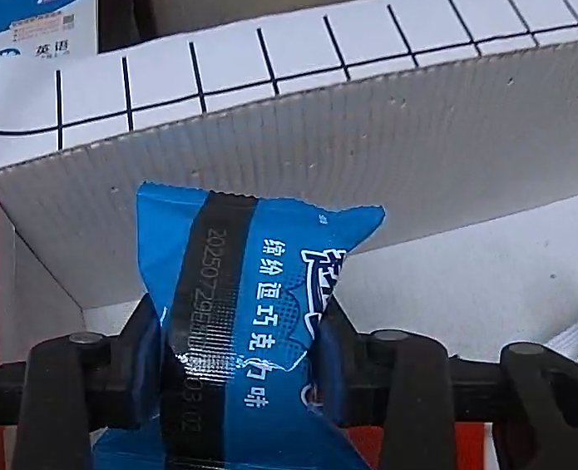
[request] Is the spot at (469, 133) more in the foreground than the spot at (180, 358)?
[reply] No.
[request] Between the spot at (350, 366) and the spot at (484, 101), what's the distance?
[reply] 0.121 m.
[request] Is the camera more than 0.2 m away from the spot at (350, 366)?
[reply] No.
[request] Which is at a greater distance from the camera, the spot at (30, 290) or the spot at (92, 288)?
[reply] The spot at (92, 288).
